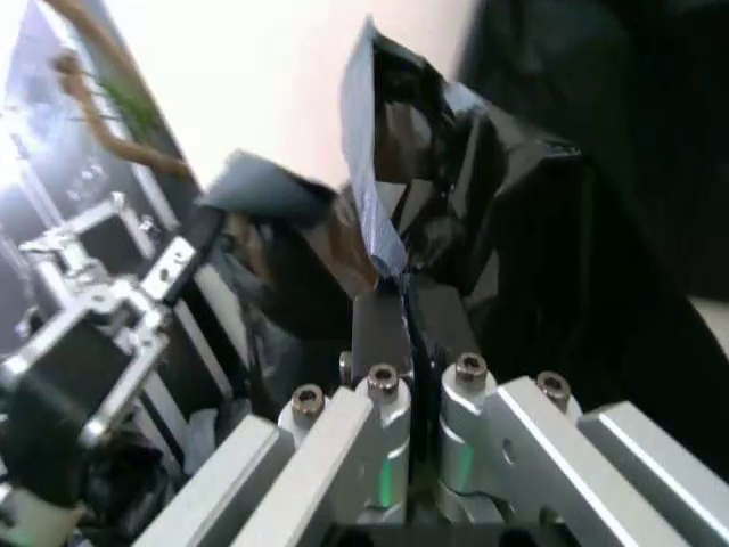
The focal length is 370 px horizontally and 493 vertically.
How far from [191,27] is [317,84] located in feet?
0.712

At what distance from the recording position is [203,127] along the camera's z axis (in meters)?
0.618

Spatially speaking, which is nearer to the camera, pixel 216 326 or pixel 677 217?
pixel 677 217

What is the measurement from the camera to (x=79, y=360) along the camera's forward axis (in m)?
0.198

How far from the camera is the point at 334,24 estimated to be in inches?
17.94

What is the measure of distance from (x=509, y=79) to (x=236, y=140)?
0.422 metres

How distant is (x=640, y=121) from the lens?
1.066 feet

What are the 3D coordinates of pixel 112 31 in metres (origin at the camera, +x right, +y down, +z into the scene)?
(-0.423, -0.315, 0.629)

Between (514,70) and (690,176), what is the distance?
0.549ft

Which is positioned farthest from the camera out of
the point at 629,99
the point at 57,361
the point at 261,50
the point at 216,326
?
the point at 216,326

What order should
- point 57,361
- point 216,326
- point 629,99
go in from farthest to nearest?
point 216,326 > point 629,99 > point 57,361

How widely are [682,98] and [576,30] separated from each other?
94mm

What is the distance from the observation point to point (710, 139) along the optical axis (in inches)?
11.80

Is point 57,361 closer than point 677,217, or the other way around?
point 57,361

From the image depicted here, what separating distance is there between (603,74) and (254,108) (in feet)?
1.459

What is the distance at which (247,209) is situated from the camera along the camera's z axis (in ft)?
0.751

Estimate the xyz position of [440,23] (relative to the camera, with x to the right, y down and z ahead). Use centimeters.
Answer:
(8.9, -20.8, 40.5)

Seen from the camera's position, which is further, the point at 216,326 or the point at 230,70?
the point at 216,326

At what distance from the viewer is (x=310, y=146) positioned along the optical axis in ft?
1.776

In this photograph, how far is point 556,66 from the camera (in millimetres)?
342

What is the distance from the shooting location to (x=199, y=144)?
2.095 feet

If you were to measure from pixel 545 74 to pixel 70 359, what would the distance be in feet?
1.328

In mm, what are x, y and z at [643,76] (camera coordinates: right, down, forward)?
(242, -127, 311)
